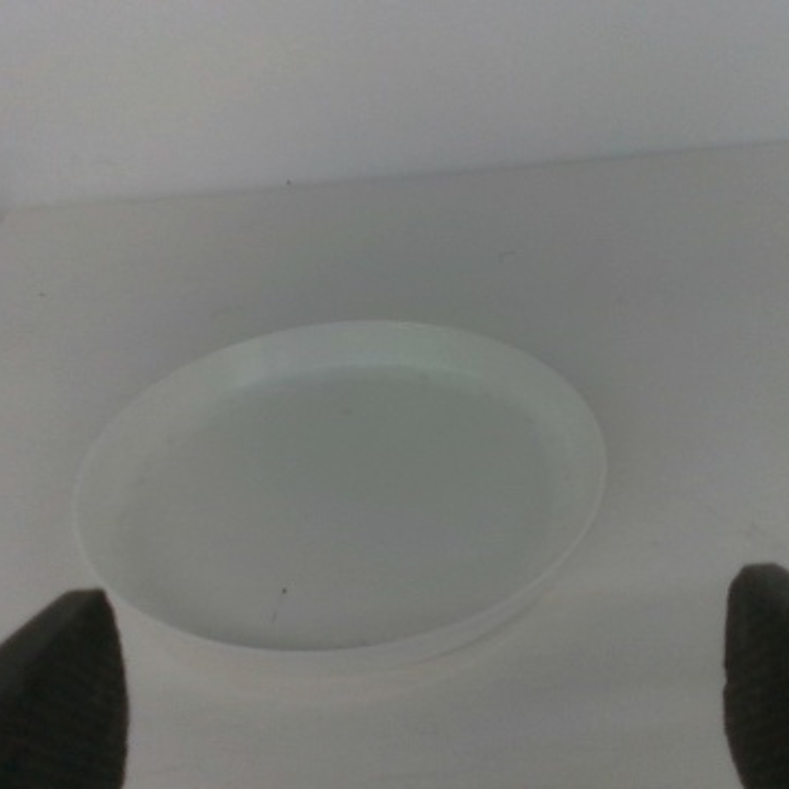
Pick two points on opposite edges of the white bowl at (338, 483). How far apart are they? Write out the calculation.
Physical span ≈ 18.5 cm
Edge pixels: (93, 445), (588, 527)
Span in the image = sqrt((588 - 93)^2 + (527 - 445)^2) = 502 px
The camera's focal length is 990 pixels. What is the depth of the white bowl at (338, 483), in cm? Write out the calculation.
Depth = focal length * physical span / span in the image = 990 * 18.5 / 502 = 36.5 cm
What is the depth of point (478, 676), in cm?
29.1
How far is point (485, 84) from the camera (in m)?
0.597
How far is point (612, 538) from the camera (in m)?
0.338
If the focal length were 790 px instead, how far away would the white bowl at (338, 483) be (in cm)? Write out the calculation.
Depth = focal length * physical span / span in the image = 790 * 18.5 / 502 = 29.1 cm
